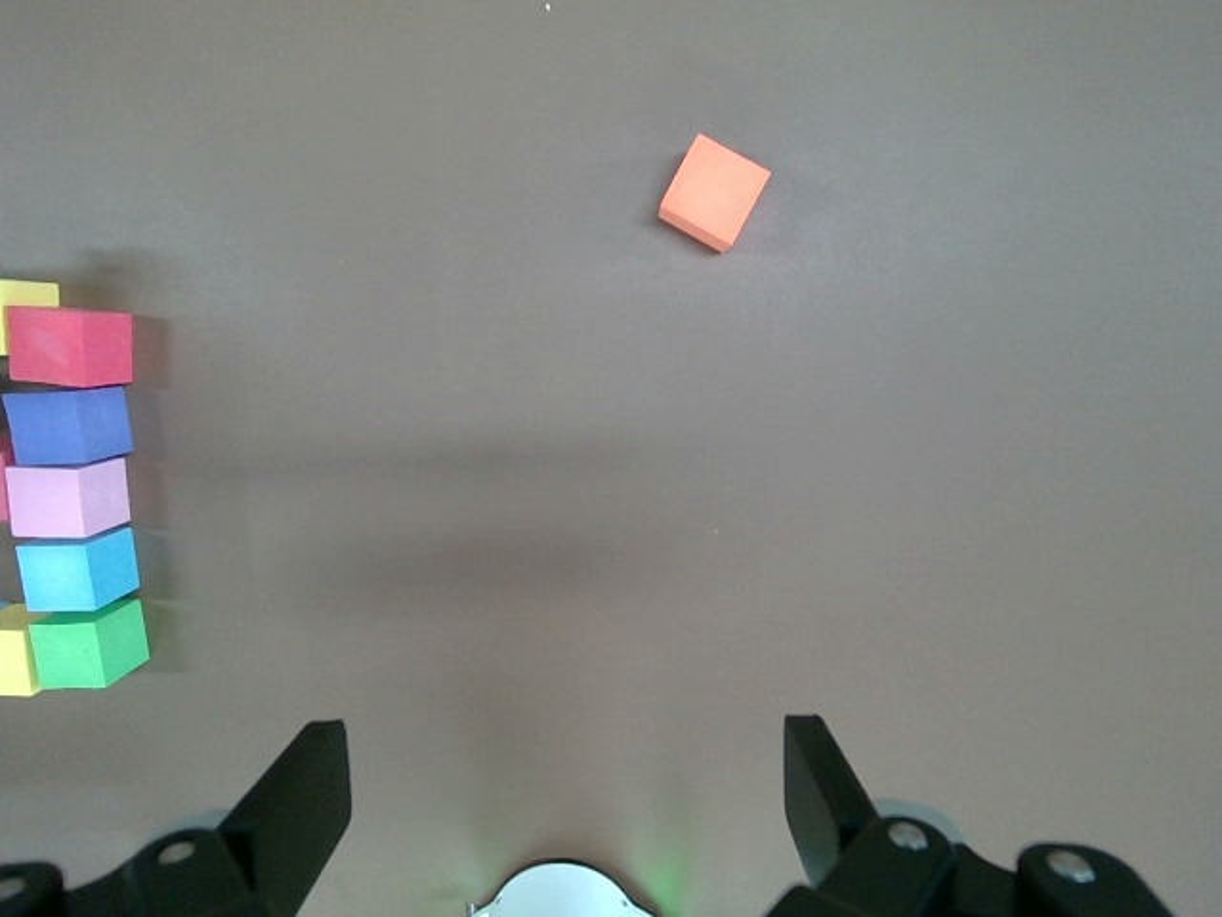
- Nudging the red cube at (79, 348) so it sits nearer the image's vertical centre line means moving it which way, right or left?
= right
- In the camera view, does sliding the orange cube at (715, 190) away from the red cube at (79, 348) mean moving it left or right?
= right
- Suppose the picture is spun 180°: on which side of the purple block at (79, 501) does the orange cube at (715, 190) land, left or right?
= left
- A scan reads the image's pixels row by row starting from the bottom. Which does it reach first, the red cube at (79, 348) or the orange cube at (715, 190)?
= the red cube
